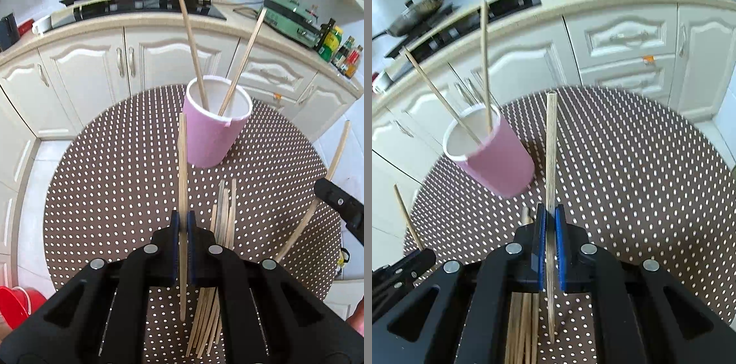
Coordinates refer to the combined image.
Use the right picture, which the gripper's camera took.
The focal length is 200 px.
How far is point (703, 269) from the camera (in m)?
0.152
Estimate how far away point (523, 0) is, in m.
0.584
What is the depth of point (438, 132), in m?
0.840
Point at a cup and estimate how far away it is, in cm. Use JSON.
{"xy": [497, 163], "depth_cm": 21.7}
